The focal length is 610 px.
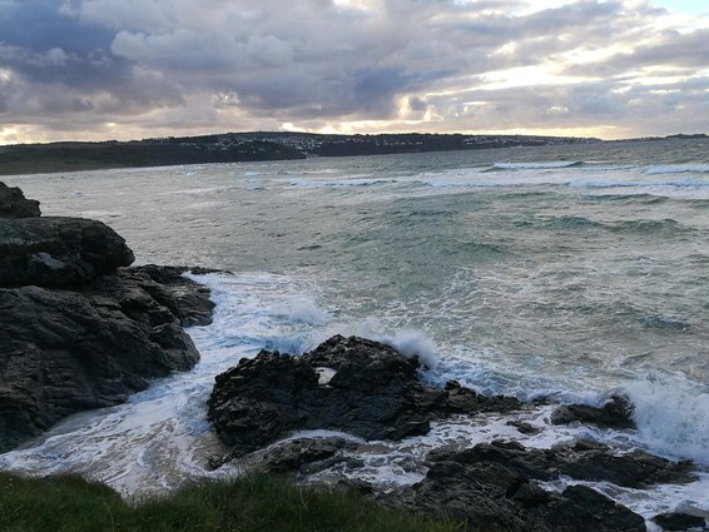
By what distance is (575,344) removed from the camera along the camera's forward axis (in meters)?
14.4

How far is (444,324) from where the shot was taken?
16.2 m

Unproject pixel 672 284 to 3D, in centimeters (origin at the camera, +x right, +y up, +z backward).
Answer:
(997, -59, -1907)

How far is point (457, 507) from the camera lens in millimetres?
7214

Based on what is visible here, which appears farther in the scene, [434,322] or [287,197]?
[287,197]

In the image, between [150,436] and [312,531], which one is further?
[150,436]

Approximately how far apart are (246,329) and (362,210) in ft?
94.6

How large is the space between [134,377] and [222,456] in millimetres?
3939

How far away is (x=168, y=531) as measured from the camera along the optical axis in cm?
555

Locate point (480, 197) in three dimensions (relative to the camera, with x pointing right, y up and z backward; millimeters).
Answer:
(10177, 5566, -49135)

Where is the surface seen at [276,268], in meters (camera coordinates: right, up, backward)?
(-3.32, -0.11, -25.78)

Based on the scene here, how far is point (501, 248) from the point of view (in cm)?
2687

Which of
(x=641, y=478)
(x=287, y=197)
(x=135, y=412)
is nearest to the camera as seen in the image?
(x=641, y=478)

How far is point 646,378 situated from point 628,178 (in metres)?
48.9

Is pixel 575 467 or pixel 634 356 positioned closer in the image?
pixel 575 467

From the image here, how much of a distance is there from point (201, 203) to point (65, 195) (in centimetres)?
2479

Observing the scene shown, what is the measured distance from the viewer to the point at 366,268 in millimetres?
24531

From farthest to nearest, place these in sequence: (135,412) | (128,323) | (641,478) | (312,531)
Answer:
(128,323)
(135,412)
(641,478)
(312,531)

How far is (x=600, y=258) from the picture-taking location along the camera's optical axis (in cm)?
2394

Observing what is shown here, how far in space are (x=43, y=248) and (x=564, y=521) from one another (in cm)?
1341

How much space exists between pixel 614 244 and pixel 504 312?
11.9m

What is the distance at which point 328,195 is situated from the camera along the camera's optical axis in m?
59.9

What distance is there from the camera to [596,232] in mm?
29778
